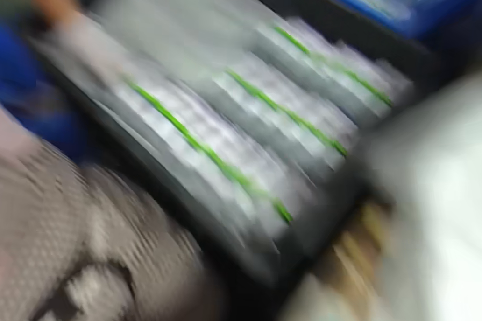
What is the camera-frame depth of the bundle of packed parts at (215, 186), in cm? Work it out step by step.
Edge pixels: (122, 85), (278, 238)
True span parallel to the image plane ≈ 35.6 cm
Apparent span = sqrt((278 - 122)^2 + (238 - 85)^2) = 219 px
Focal length ≈ 290 px
Depth = focal length * true span / apparent span = 290 * 35.6 / 219 = 47.1 cm
